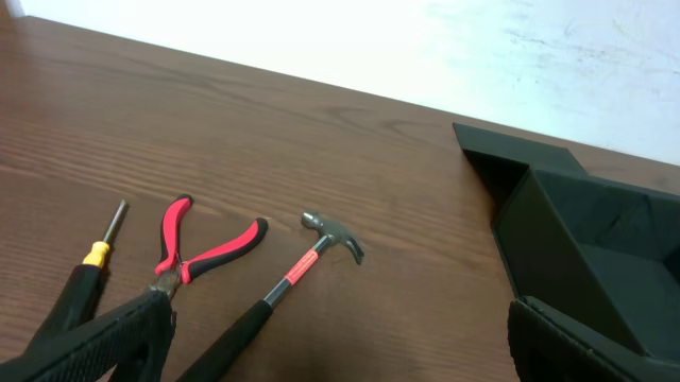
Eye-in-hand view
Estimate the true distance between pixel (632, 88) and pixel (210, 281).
66.8cm
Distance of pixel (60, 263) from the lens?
23.9cm
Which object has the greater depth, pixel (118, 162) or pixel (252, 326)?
pixel (118, 162)
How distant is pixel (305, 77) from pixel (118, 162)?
33.5cm
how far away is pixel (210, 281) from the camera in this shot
25.2cm
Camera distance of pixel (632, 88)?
54.1cm
